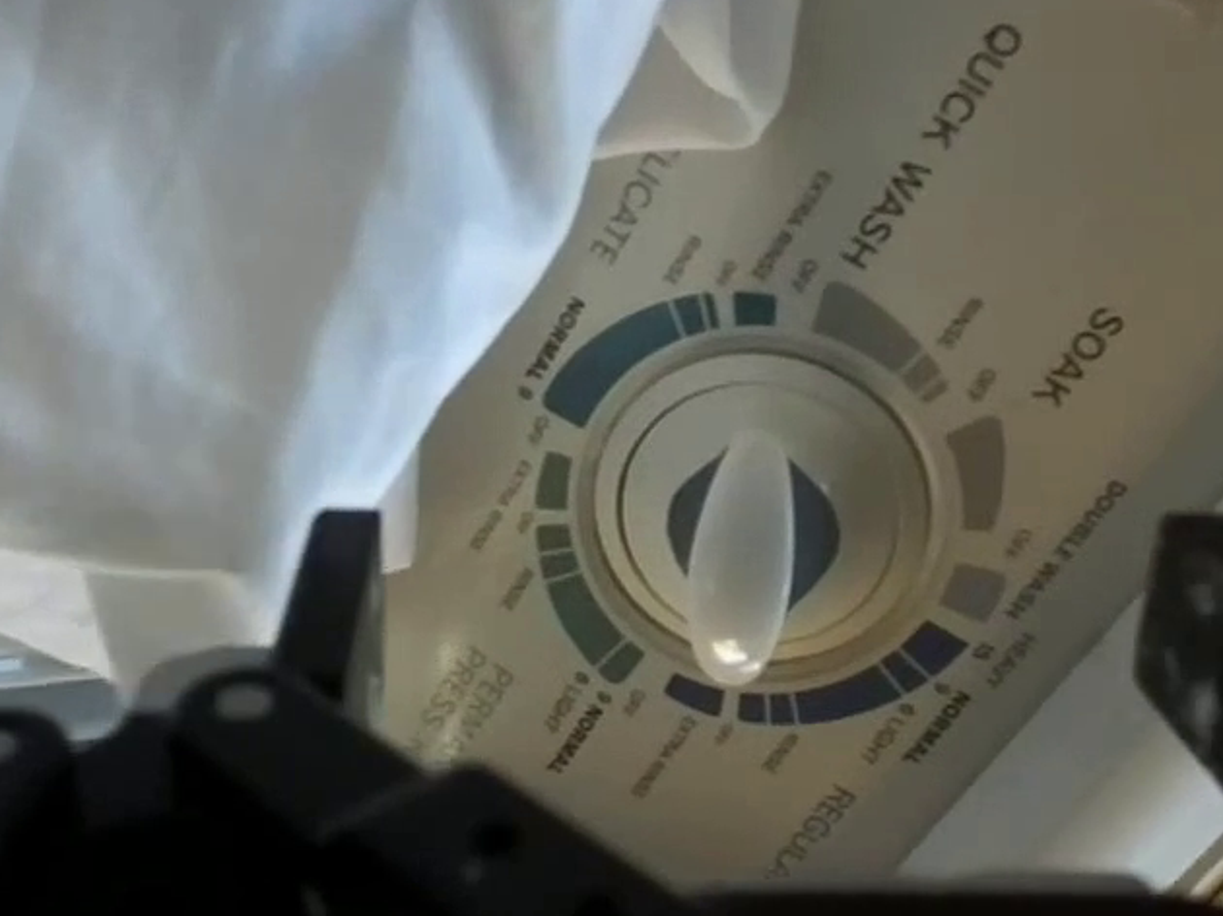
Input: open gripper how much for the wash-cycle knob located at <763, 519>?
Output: 6cm
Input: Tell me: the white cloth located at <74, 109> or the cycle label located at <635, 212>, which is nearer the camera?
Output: the white cloth
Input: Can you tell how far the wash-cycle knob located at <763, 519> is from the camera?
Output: 25cm
